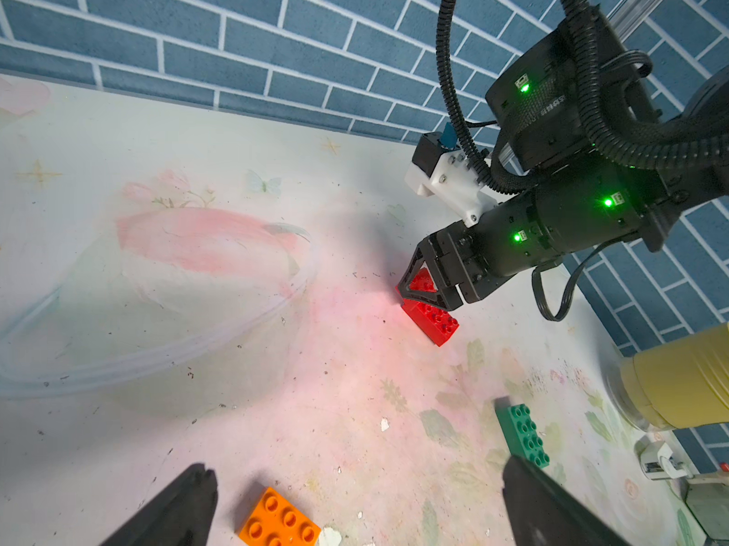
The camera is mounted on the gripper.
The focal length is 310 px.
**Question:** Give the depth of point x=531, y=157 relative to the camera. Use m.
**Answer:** 0.20

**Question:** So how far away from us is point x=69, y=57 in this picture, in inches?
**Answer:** 13

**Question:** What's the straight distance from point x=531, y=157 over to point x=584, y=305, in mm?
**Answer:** 520

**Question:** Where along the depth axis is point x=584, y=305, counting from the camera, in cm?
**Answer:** 59

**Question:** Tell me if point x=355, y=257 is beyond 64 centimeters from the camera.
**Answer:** nope

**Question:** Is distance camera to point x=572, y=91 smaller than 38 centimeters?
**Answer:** yep

